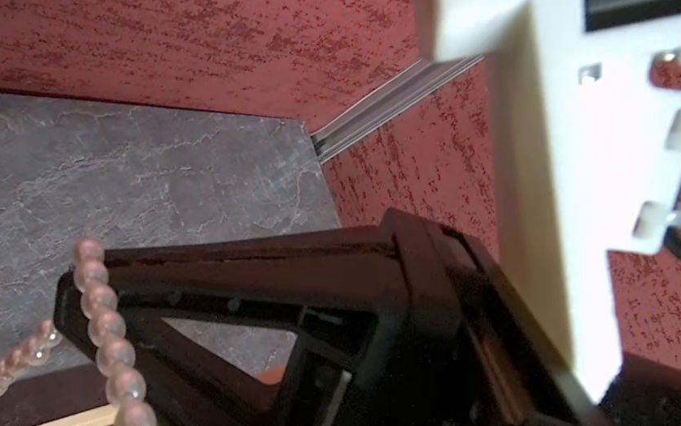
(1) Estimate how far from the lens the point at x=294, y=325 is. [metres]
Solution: 0.112
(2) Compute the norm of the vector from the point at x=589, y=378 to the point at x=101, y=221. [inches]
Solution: 16.1
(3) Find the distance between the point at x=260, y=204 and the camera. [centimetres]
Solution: 62.8
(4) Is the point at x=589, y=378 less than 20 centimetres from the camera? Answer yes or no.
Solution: Yes
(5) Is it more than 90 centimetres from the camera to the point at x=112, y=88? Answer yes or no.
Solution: No
